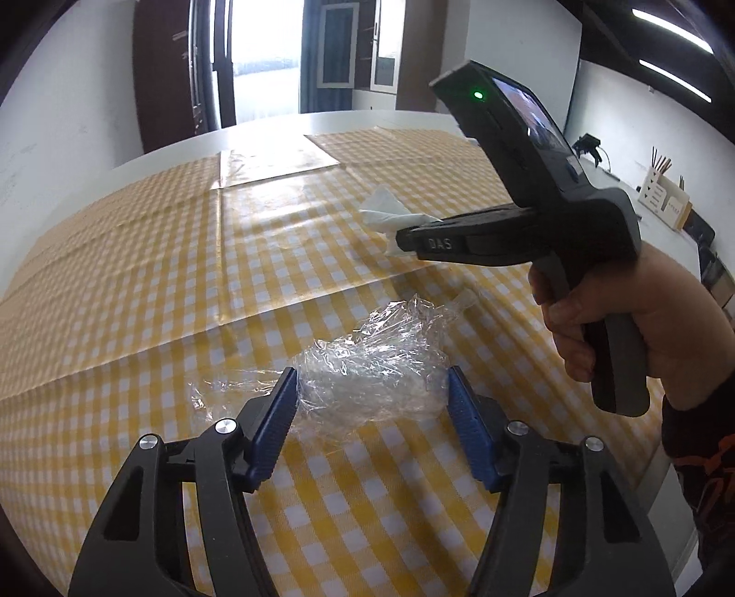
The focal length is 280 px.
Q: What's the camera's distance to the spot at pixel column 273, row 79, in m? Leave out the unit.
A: 2.314
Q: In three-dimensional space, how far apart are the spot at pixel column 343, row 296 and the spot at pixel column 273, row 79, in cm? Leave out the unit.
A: 349.5
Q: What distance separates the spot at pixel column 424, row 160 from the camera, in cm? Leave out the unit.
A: 46.3
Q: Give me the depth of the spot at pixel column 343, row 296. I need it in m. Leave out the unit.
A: 0.216
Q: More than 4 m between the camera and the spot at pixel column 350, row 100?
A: no
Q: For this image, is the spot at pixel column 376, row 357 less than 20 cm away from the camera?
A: yes
